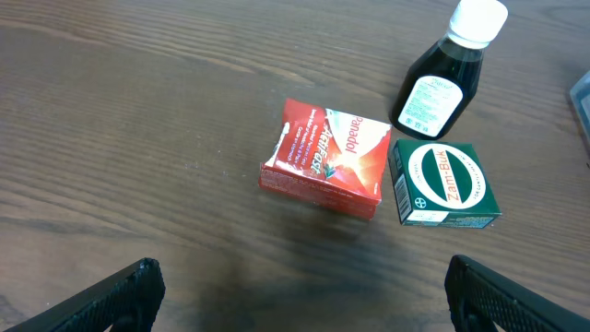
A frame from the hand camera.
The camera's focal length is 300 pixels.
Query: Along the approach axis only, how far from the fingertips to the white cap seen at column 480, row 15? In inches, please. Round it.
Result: About 5 in
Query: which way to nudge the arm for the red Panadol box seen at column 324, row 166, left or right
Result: Right
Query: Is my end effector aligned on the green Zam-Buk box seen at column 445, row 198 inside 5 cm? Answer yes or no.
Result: No
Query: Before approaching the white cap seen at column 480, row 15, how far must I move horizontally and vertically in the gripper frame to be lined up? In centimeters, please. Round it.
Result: 12 cm right, 8 cm up
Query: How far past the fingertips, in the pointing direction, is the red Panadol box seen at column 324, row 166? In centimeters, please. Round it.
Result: About 11 cm
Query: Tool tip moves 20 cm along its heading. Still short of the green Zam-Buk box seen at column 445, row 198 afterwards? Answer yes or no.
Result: No
